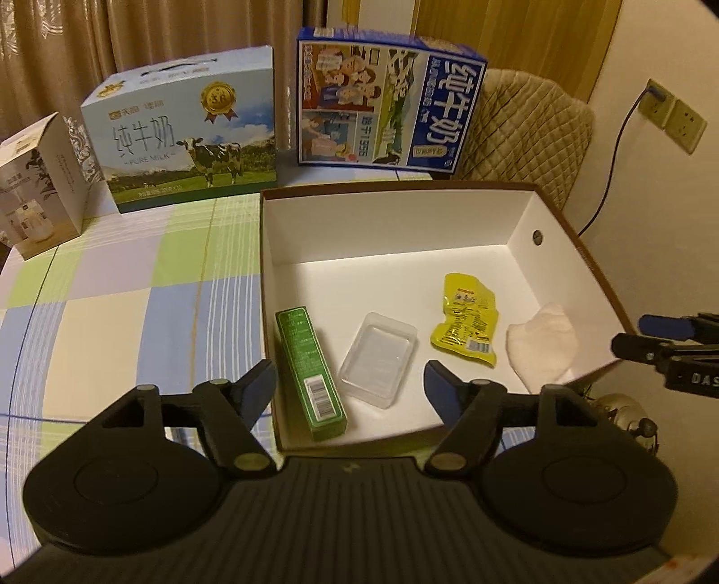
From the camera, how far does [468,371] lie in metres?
0.34

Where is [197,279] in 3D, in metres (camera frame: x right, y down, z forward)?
(-0.191, -0.008, 0.386)

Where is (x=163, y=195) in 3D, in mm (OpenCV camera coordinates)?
(-289, -140, 445)

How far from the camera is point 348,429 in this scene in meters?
0.30

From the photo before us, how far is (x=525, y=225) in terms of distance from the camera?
16.32 inches

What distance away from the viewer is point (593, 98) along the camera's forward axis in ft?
1.87

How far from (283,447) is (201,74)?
0.41m

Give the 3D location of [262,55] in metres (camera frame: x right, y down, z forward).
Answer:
(-0.122, -0.315, 0.370)

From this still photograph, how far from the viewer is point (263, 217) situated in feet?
1.01

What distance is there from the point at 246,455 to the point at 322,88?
0.49 metres

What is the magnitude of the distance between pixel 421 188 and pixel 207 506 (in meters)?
0.35

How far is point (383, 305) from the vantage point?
38.7 cm

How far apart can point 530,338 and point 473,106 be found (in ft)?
1.19

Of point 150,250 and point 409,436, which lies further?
point 150,250

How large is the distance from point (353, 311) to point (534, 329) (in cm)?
20.8

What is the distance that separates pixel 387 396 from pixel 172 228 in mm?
370

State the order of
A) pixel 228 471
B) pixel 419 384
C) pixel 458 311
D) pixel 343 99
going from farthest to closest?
pixel 343 99, pixel 458 311, pixel 419 384, pixel 228 471

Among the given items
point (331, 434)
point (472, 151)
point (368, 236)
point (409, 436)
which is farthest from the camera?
point (472, 151)

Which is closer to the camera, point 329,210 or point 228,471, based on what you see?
point 228,471

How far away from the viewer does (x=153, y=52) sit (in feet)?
2.94

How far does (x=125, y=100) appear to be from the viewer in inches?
12.19

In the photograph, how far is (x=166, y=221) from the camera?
44.2cm

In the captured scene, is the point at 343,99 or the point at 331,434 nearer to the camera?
the point at 331,434
